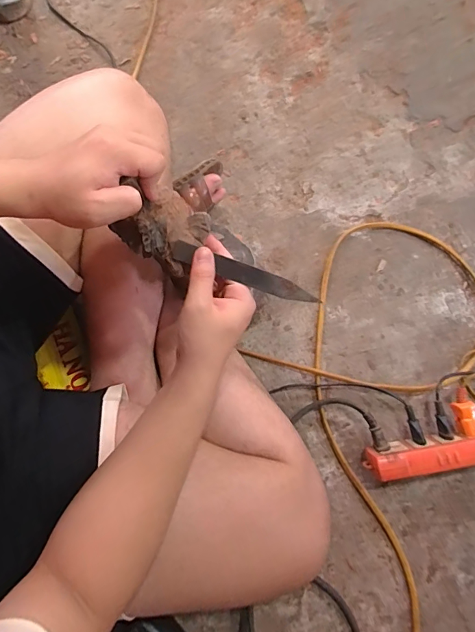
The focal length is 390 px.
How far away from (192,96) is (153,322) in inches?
17.79

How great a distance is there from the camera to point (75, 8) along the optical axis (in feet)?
2.334

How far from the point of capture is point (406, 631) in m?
0.594

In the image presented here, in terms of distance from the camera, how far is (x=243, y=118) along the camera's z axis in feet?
2.283

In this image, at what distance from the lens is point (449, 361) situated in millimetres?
635

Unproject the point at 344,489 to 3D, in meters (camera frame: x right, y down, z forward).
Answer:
(0.158, 0.252, 0.627)

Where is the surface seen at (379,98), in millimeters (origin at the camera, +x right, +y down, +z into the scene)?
(264, -408, 690)

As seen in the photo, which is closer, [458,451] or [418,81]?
[458,451]

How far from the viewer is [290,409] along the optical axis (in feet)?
2.113

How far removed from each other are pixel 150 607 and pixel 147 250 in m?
0.360

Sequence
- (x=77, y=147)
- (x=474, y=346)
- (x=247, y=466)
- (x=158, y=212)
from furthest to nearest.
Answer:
(x=474, y=346), (x=247, y=466), (x=158, y=212), (x=77, y=147)

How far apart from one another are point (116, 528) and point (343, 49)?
2.738 ft

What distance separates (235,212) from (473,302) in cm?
41.9

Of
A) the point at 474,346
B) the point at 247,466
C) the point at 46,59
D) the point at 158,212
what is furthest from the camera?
the point at 46,59

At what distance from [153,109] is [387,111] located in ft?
1.464

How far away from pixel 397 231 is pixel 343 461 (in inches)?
14.95

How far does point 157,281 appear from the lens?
551 millimetres

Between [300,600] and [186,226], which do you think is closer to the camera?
[186,226]

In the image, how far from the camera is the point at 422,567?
605 millimetres

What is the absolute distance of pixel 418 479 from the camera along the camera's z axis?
62.1 cm

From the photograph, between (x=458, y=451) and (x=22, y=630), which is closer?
(x=22, y=630)

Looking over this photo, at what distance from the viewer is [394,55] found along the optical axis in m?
0.695

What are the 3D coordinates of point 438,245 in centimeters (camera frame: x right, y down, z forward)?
(33.5, -12.2, 65.3)
